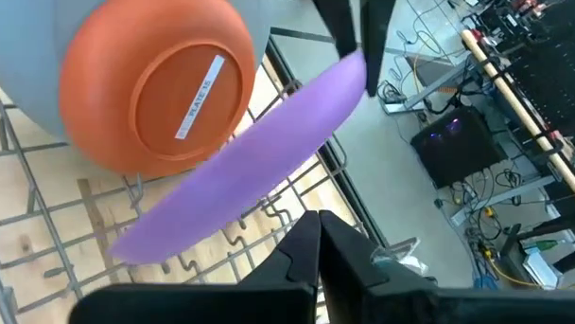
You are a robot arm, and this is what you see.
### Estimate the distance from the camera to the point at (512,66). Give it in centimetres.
About 198.1 cm.

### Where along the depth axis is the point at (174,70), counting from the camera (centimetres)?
About 22.8 cm.

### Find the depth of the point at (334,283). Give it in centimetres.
About 8.1 cm.

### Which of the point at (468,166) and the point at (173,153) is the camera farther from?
The point at (468,166).

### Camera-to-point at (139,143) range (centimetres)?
About 25.0 cm.

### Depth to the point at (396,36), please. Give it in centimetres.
About 344.7 cm.

